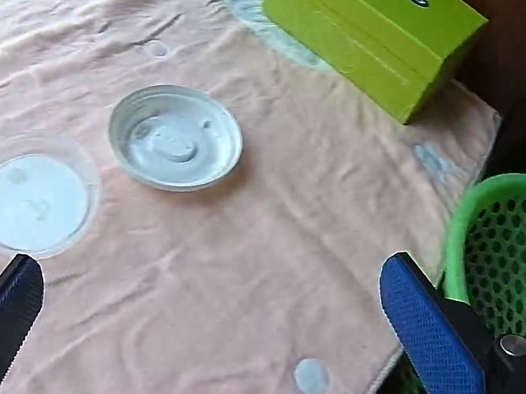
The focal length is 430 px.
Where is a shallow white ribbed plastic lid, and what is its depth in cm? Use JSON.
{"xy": [176, 137], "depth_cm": 31.3}
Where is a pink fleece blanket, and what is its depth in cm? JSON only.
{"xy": [140, 327], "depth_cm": 22.4}
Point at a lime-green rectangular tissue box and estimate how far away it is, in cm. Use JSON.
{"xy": [369, 13], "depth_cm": 35.3}
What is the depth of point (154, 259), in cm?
25.4
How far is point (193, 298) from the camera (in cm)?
24.2
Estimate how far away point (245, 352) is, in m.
0.224
